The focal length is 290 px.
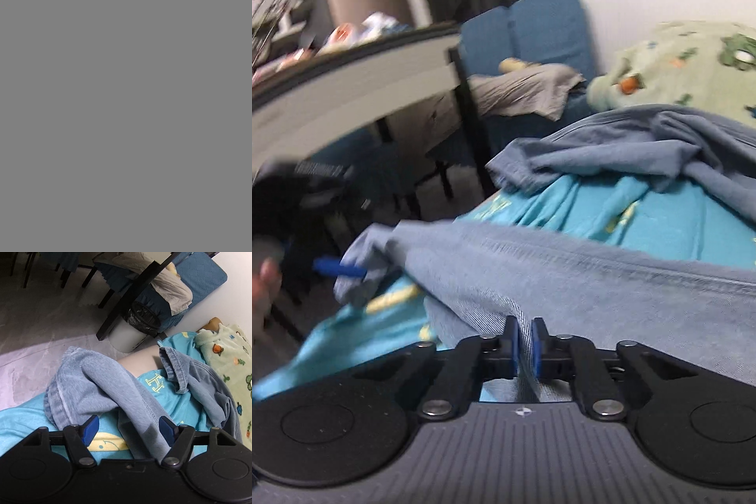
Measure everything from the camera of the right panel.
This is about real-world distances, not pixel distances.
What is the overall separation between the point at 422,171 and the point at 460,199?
403 mm

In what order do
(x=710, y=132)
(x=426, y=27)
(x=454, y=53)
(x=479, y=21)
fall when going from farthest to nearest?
(x=479, y=21) → (x=454, y=53) → (x=426, y=27) → (x=710, y=132)

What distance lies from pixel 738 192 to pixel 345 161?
4.354ft

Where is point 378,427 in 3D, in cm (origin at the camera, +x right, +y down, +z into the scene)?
(-2.6, 3.5, 4.7)

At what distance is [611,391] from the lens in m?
0.061

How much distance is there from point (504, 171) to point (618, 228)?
18.0 cm

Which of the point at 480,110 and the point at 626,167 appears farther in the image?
the point at 480,110

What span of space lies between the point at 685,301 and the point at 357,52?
71.2 cm

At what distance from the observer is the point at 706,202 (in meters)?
0.272

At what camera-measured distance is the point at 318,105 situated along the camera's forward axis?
0.473 m

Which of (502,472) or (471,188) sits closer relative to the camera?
(502,472)

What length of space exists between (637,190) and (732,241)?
12.7 cm

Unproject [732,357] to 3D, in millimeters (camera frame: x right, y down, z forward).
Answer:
(116, 55, 109)

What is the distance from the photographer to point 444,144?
1.146 m

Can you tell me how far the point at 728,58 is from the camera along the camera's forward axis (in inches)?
14.47

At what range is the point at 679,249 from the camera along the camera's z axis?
0.234 metres

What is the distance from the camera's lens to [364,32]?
0.584 m

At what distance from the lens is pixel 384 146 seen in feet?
3.786

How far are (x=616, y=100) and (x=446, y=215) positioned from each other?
3.140 feet

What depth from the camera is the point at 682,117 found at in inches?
11.85

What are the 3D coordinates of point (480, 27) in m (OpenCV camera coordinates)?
(-0.134, -1.080, 1.105)

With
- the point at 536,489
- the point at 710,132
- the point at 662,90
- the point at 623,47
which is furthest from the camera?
the point at 623,47
